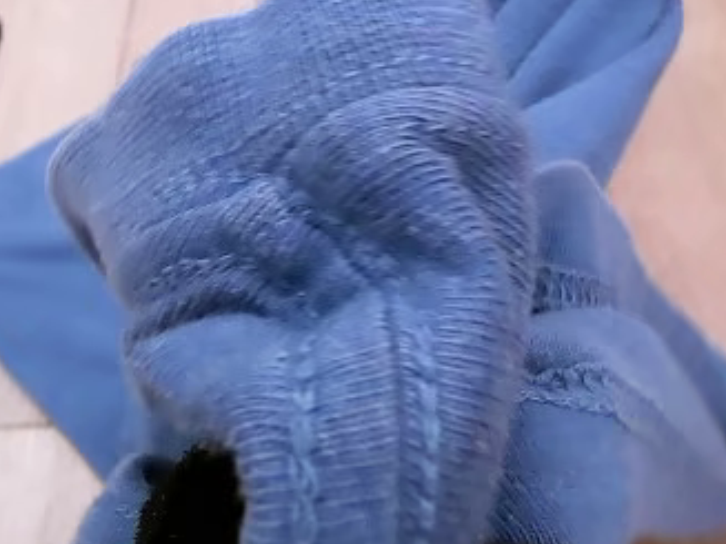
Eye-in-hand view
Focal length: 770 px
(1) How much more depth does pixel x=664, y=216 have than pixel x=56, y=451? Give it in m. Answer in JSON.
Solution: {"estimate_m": 0.069}
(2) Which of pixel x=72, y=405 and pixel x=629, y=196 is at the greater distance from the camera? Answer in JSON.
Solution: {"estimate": "pixel x=629, y=196"}
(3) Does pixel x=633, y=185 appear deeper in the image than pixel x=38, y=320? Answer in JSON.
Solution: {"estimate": true}
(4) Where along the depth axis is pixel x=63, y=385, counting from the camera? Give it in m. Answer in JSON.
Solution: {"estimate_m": 0.354}
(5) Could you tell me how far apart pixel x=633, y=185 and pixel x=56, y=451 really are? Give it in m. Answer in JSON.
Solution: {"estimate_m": 0.319}
